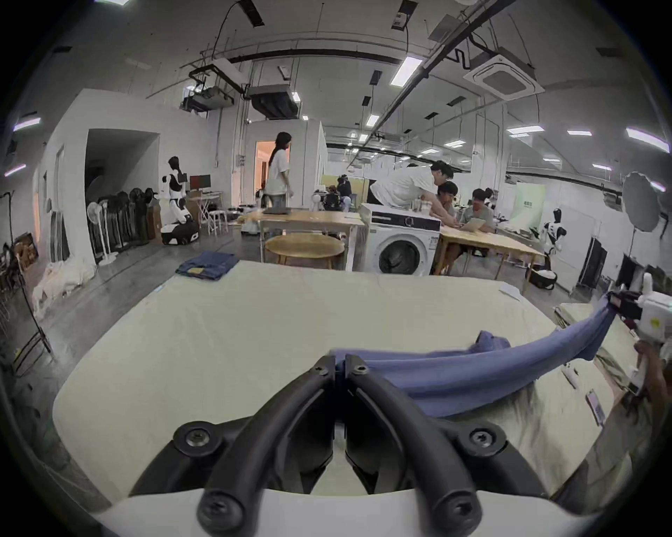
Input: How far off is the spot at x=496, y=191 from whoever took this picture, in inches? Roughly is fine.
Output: Around 188 in.
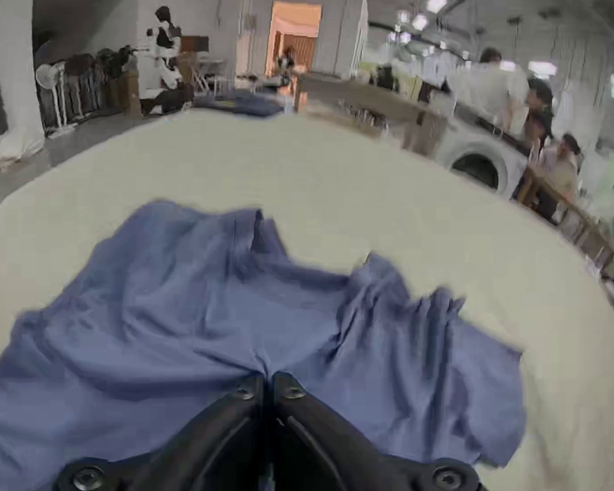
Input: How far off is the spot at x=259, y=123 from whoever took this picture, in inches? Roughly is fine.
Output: Around 25 in.
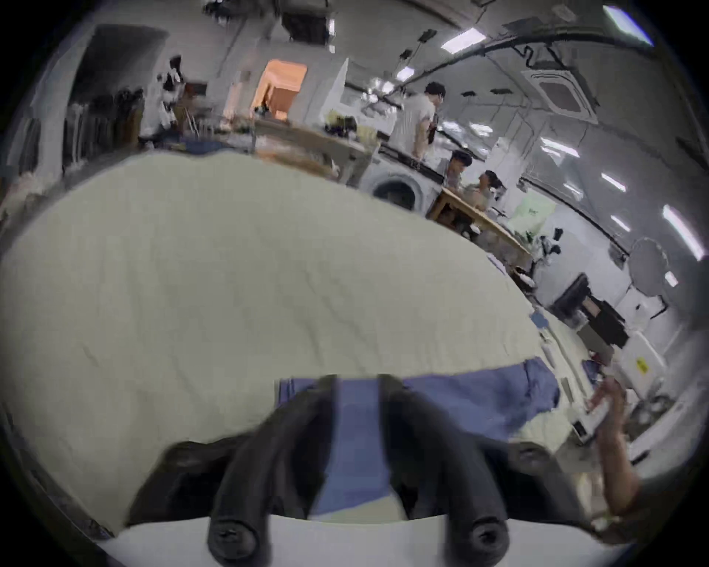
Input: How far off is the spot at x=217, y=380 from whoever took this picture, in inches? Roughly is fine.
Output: Around 6 in.
